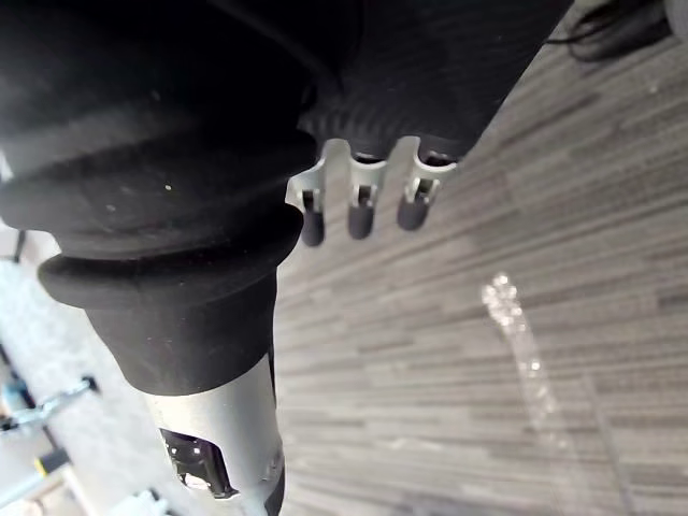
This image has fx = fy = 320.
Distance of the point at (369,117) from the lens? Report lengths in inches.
3.3 in
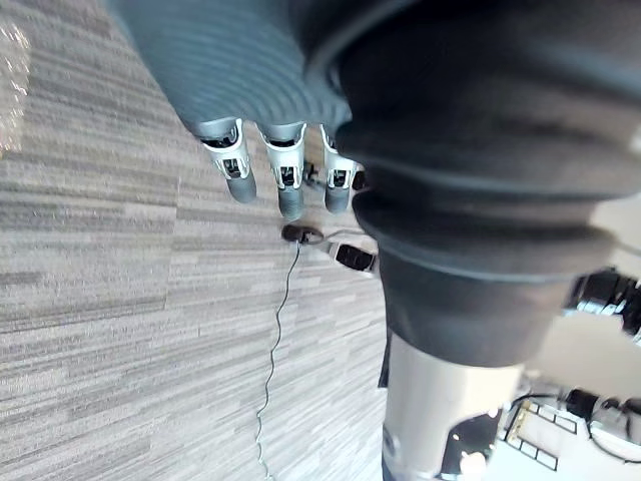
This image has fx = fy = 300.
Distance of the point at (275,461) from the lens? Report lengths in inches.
48.6 in
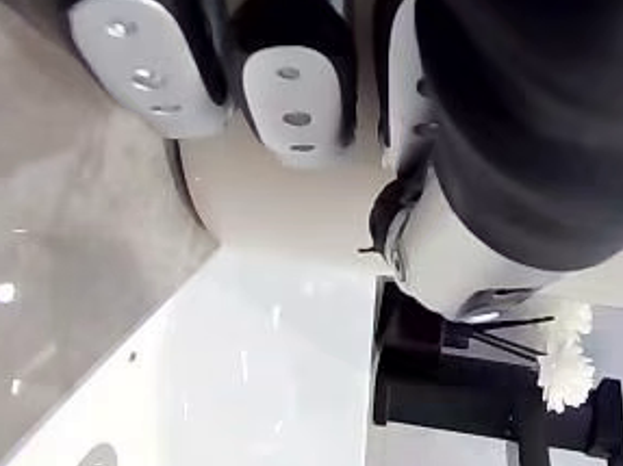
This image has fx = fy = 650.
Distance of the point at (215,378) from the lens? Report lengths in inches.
14.8 in
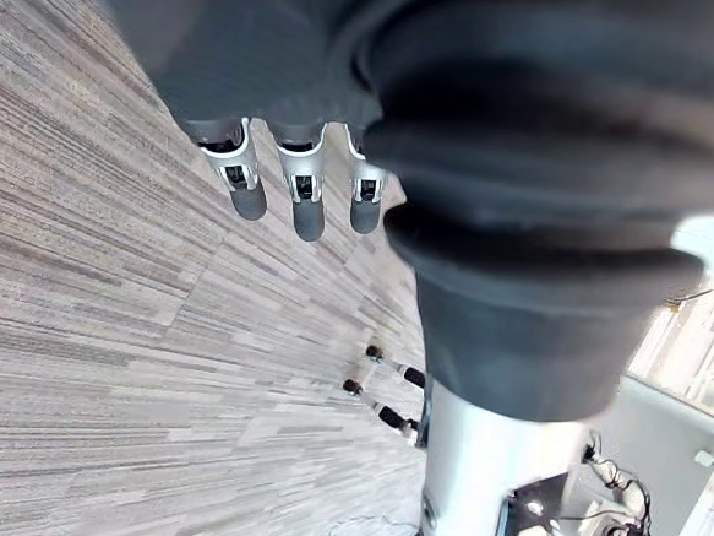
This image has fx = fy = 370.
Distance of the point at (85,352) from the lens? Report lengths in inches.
25.0 in
